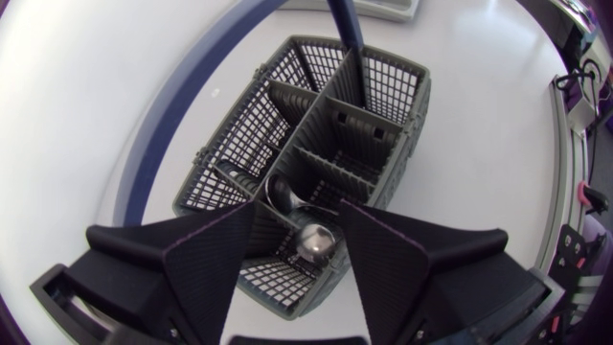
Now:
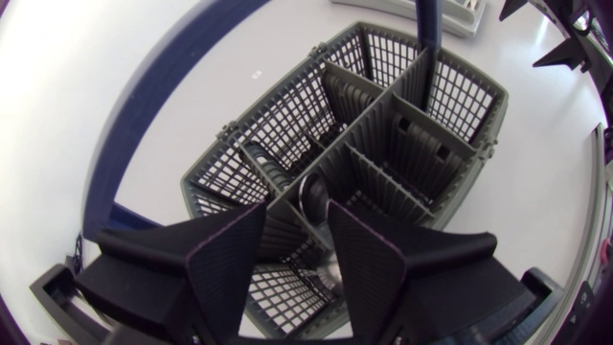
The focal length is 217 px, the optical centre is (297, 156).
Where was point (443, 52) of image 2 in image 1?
[366, 48]
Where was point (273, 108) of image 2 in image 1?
[233, 129]
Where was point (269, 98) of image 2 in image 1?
[228, 121]
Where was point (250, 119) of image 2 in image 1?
[216, 142]
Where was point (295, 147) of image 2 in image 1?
[259, 156]
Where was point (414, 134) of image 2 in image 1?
[351, 124]
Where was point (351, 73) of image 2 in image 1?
[291, 85]
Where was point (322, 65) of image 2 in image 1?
[266, 83]
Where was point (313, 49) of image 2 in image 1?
[256, 71]
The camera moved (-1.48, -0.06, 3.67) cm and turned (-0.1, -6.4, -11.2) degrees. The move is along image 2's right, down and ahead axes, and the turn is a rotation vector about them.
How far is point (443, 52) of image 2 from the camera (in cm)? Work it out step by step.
Match in image 1: (366, 48)
Lens distortion: too large to triangulate
Depth ≈ 12.7 cm
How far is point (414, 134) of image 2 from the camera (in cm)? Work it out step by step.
Match in image 1: (351, 124)
Lens distortion: too large to triangulate
Depth ≈ 14.1 cm
